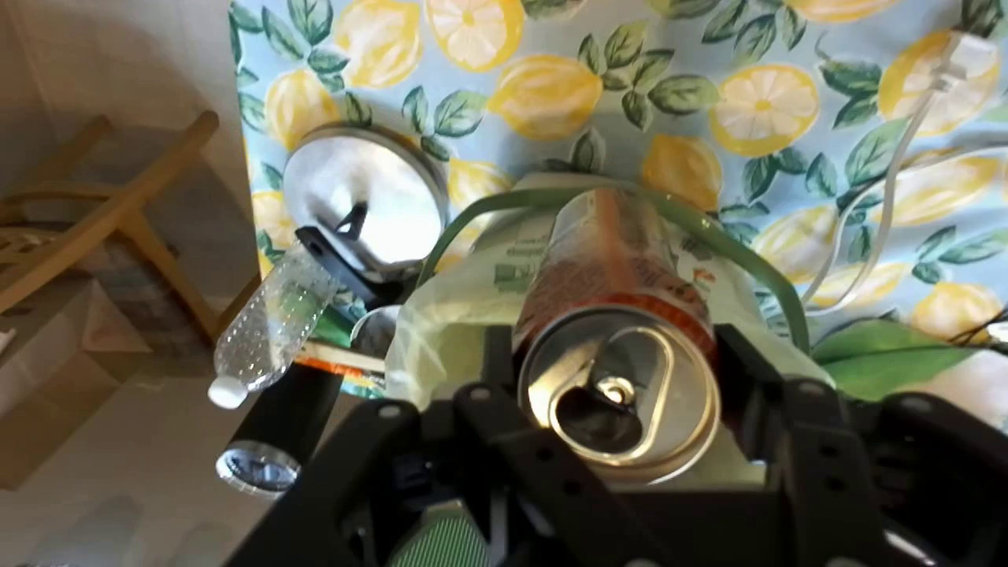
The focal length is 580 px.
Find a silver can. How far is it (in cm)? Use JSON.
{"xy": [617, 387], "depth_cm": 14.9}
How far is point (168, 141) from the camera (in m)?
1.484
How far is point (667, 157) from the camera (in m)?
0.480
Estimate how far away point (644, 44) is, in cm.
42.5
